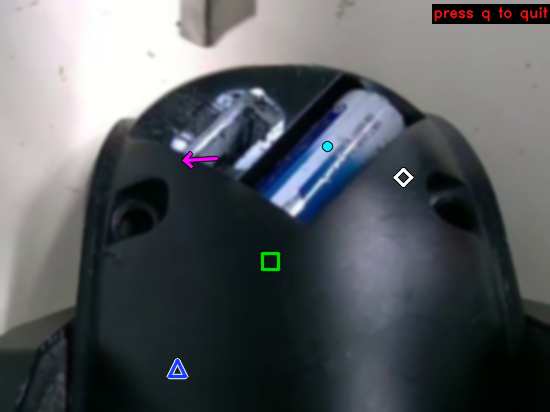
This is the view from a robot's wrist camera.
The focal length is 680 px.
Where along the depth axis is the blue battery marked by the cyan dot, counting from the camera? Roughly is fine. 4 in
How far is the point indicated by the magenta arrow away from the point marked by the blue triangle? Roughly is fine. 1 in
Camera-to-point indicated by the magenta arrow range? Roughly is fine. 4 in
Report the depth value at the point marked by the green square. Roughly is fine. 3 in
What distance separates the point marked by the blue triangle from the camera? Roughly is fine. 3 in
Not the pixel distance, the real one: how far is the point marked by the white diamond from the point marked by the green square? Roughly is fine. 1 in
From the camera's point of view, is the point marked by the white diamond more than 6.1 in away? no
